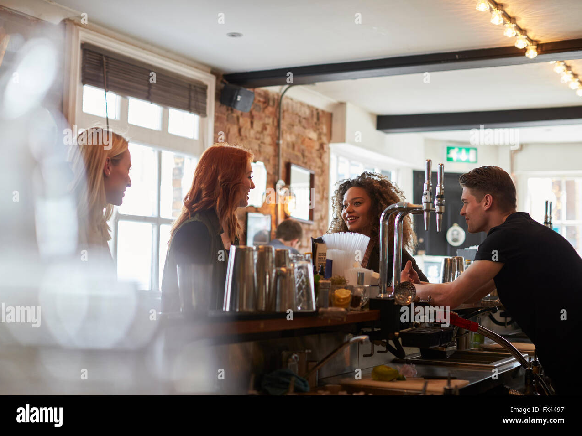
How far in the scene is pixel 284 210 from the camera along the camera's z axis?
693 cm

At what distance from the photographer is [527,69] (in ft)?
20.4

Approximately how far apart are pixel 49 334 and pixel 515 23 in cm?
418

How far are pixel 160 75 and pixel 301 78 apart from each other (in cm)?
136

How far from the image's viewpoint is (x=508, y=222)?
263cm

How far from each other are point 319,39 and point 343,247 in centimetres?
298

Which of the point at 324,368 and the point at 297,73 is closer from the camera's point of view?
the point at 324,368

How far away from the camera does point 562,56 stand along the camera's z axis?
17.2ft

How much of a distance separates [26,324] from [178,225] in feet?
2.22

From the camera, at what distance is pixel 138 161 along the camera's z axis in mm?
5374

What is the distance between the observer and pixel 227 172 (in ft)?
8.60

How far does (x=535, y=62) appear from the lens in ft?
17.8

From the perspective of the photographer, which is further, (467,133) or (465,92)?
(467,133)

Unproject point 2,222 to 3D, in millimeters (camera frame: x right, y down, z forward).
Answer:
(-1736, 26, 3811)

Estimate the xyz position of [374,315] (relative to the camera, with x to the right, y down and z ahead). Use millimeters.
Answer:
(307, 362, 2336)

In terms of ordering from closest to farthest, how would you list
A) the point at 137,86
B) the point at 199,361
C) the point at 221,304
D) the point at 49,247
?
the point at 199,361, the point at 49,247, the point at 221,304, the point at 137,86

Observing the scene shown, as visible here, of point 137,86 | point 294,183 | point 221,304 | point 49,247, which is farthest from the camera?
point 294,183

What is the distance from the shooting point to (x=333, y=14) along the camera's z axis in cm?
455

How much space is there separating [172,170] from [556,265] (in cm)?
395

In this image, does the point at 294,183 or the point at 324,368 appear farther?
the point at 294,183

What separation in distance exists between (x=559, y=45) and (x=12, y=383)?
4916 mm

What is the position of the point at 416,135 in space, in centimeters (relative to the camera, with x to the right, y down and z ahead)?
(198, -130, 998)

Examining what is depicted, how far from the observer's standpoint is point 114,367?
5.01ft
